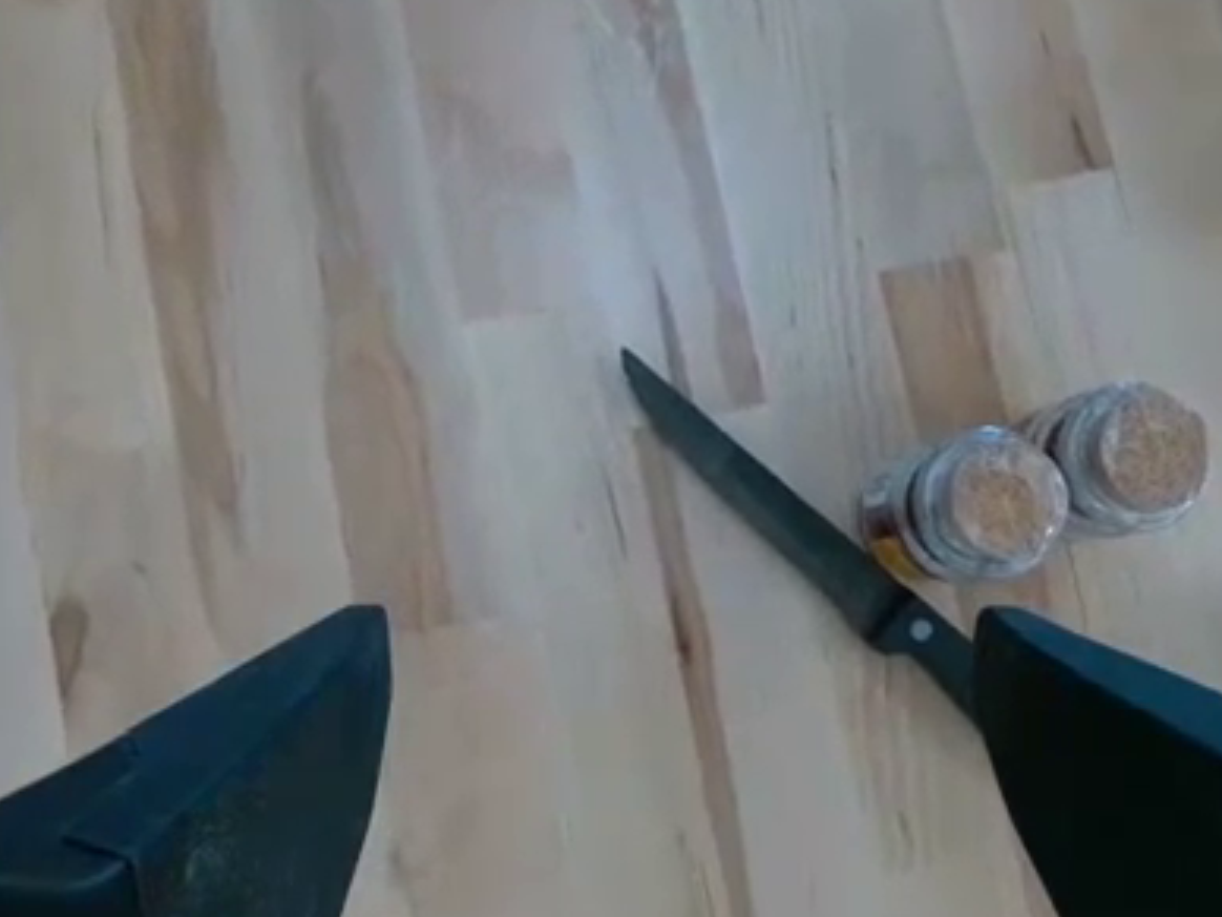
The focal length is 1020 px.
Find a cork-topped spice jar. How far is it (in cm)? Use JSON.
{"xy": [1119, 436], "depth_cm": 25.6}
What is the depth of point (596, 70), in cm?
32.2
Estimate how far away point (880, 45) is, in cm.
32.9
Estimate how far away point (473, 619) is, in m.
0.30
